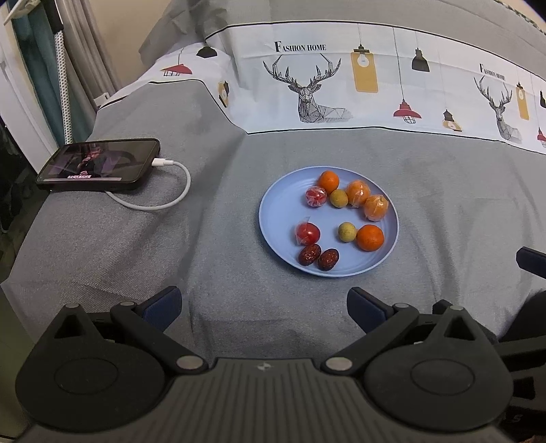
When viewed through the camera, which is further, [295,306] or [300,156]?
[300,156]

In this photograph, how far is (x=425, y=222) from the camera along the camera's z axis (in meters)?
0.340

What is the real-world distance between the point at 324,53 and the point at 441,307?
62.2 centimetres

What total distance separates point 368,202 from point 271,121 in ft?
1.027

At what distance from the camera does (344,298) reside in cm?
28.8

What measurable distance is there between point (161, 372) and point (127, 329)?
1.13 inches

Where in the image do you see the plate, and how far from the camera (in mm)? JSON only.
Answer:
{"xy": [283, 208], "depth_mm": 372}

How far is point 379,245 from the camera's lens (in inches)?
12.24

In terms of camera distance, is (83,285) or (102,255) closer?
(83,285)

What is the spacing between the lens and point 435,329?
0.222 feet

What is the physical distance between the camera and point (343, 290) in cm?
29.5

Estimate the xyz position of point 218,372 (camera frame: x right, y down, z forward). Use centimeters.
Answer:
(-1.2, 3.7, 5.6)

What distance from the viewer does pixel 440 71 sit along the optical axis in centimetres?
46.2

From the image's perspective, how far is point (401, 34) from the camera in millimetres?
439

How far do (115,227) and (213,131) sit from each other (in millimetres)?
251

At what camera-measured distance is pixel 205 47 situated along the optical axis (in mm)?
516

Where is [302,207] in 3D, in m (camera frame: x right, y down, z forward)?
(0.054, -0.031, 0.375)

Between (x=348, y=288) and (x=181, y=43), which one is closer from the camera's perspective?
(x=348, y=288)
